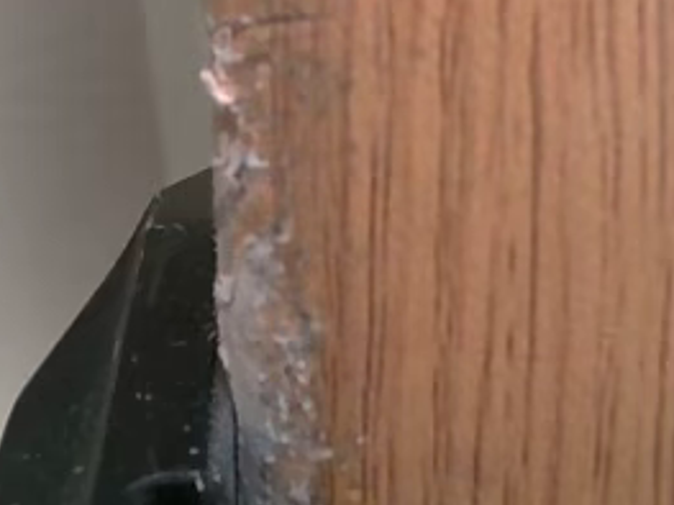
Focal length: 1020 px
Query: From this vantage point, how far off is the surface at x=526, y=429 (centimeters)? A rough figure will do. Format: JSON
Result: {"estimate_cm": 6}
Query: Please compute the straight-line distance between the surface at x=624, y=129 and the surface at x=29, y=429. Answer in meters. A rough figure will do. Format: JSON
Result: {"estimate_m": 0.04}
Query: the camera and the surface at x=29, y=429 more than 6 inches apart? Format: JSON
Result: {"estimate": false}
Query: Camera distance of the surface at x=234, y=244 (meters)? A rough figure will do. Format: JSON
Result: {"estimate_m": 0.06}
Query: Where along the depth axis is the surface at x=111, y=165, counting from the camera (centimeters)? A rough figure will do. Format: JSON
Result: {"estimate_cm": 17}
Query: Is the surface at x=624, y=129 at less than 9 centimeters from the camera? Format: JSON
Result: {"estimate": true}
